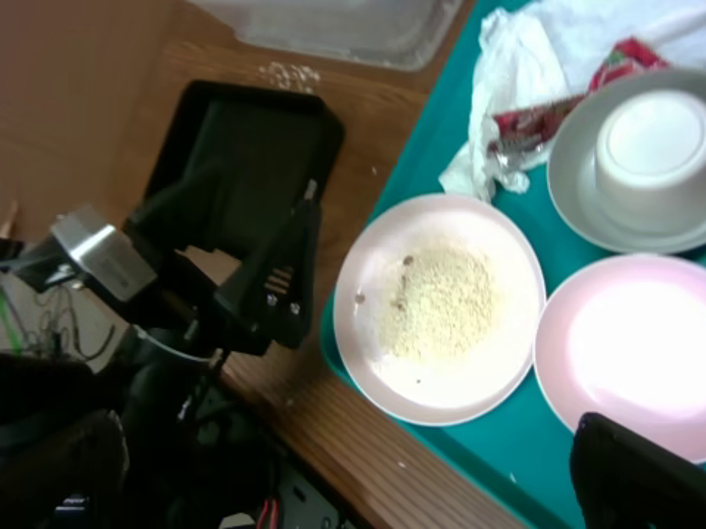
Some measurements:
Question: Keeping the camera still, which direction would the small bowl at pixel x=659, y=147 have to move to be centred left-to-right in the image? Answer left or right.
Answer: left

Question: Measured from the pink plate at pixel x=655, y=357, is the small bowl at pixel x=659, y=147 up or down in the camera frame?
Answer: up

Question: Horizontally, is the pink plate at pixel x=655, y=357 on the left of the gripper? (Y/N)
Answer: N

